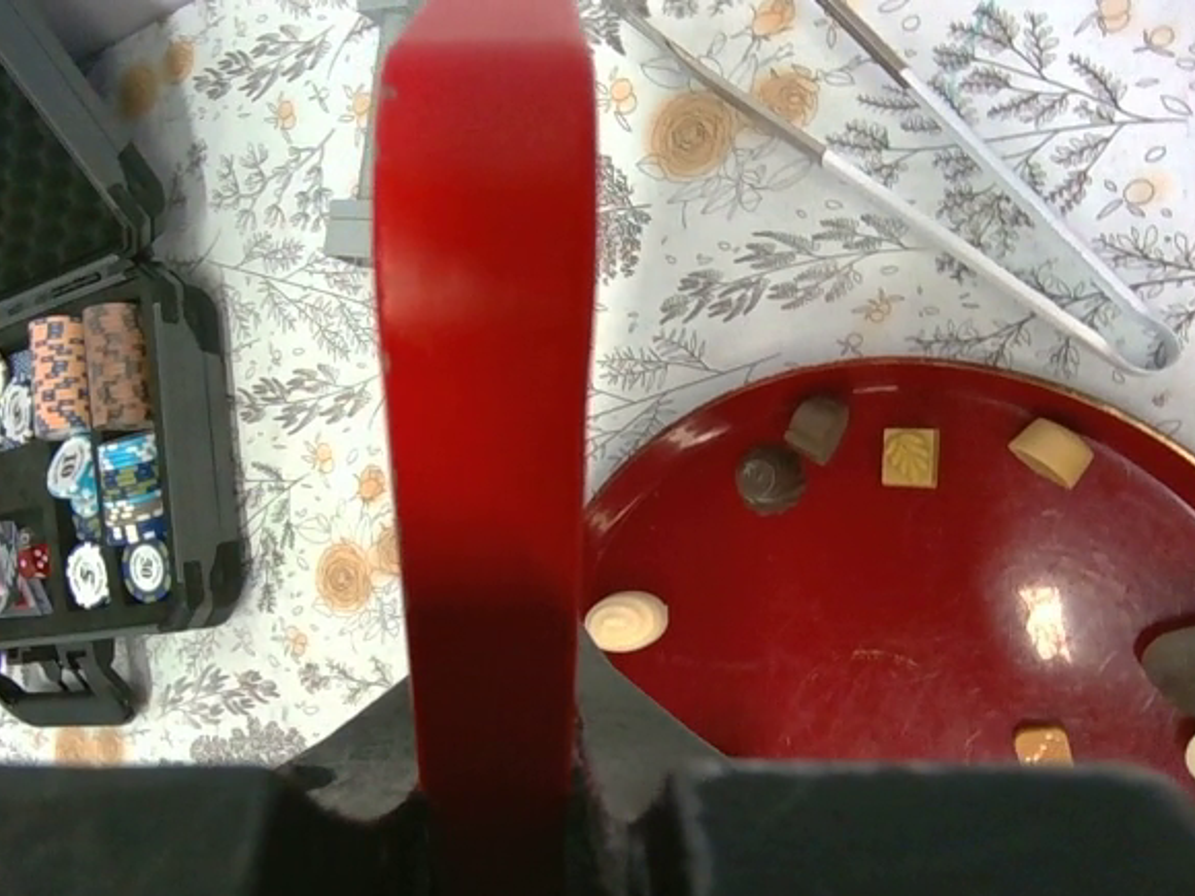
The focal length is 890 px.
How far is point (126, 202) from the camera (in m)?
0.487
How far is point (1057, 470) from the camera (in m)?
0.315
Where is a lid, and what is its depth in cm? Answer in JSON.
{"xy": [485, 309], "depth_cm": 5.3}
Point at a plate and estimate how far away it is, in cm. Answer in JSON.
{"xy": [893, 598], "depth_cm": 35.8}
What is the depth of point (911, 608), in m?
0.354
